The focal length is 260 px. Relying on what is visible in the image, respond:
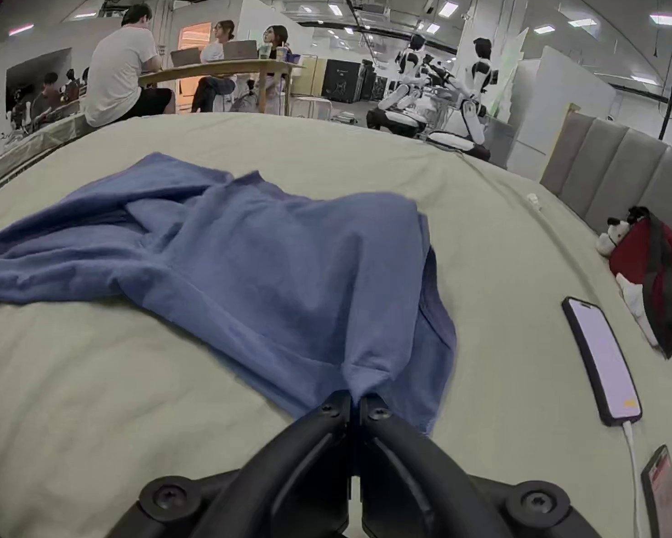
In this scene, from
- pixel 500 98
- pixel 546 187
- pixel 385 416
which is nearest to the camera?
pixel 385 416

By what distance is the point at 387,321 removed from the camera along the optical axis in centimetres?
10.9

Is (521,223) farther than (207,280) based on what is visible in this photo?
Yes

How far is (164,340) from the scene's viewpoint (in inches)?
5.40

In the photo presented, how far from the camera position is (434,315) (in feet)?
0.560

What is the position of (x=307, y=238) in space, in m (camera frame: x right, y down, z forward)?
(-0.017, -0.019, 0.157)

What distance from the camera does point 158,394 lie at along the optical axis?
0.111 meters

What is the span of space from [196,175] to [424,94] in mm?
3870

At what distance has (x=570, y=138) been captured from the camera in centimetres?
56.8

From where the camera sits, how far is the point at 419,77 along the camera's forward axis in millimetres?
2563

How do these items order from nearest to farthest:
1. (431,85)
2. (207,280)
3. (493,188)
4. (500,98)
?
1. (207,280)
2. (493,188)
3. (500,98)
4. (431,85)

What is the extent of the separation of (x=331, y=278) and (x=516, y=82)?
149.29 inches

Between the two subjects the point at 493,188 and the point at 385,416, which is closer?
the point at 385,416

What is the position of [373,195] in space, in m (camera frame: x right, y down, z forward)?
(0.025, -0.050, 0.169)

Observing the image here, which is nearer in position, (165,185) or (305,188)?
(165,185)

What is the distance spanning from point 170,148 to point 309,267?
51.2 cm

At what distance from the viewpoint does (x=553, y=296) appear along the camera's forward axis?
0.744ft

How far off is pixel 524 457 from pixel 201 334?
0.689 ft

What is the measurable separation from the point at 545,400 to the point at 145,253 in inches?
12.43

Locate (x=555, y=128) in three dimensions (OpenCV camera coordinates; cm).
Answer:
(227.1, -155.6, 180.7)

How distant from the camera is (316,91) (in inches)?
250.95

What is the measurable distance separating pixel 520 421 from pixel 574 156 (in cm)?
92.9

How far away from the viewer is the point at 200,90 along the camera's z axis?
1969mm
